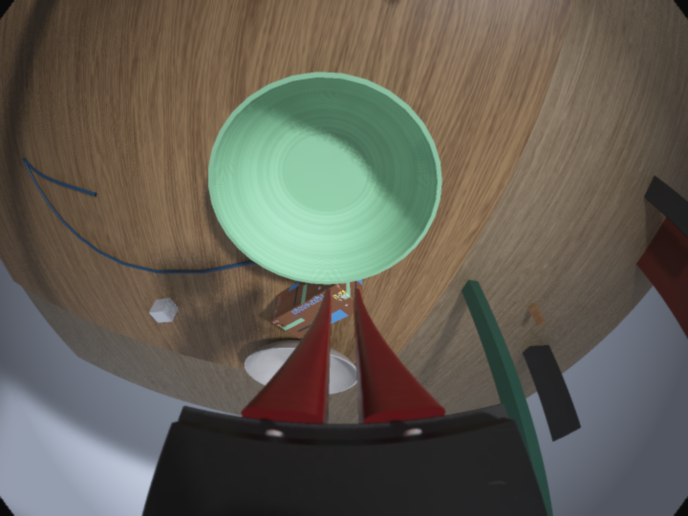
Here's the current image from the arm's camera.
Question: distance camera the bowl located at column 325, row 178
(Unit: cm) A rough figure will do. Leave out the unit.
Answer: 19

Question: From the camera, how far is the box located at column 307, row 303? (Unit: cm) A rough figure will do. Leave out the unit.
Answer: 23

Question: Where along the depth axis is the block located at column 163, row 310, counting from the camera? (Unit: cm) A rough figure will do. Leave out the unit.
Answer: 28

